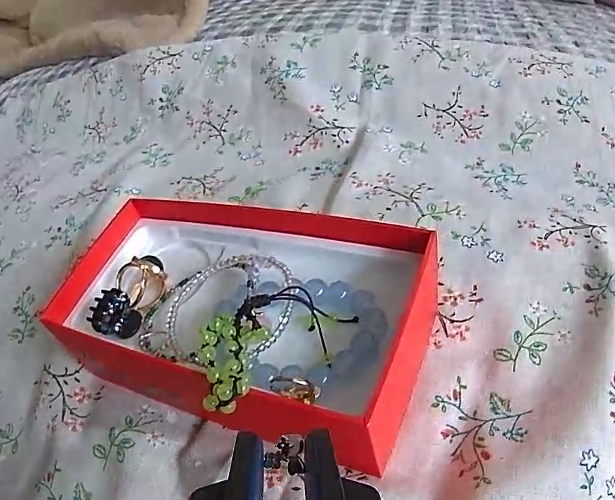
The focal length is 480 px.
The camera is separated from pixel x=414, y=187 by 0.32 m.
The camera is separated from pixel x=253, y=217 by 0.24 m.
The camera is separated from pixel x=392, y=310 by 0.19 m.
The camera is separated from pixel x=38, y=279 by 0.32 m.
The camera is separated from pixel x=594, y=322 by 0.21 m.
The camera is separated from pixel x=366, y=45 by 0.42 m.
